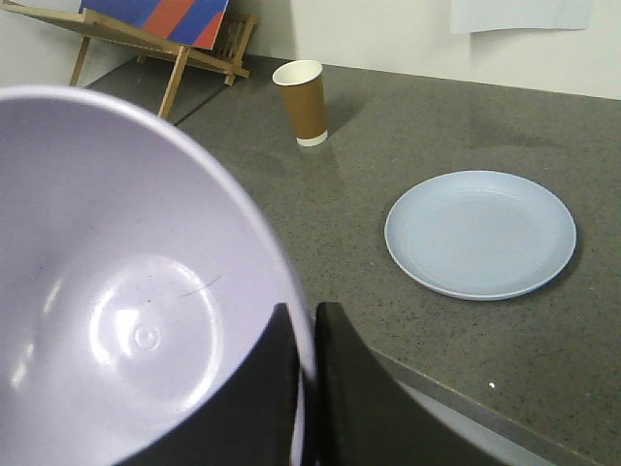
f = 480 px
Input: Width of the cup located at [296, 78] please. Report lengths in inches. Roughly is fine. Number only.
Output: 3
